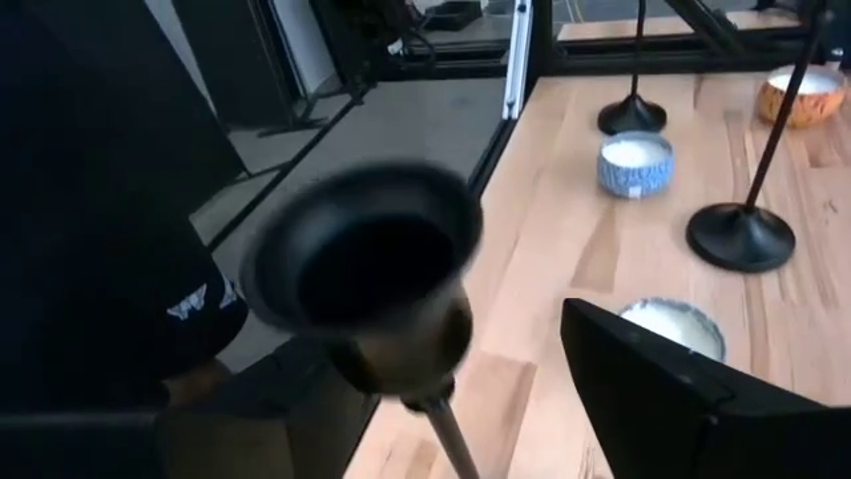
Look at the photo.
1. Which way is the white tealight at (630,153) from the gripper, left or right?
The answer is right.
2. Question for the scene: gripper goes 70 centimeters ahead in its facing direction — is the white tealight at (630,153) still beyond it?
No
